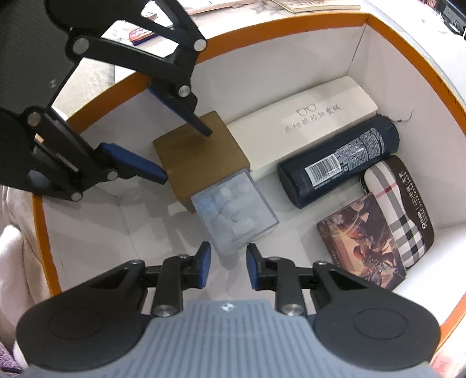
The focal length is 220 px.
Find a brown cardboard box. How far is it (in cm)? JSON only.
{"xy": [196, 162], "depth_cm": 16.1}
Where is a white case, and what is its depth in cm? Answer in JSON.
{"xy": [291, 125], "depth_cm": 18.1}
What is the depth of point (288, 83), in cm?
18.1
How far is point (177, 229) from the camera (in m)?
0.196
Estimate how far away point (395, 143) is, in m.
0.172
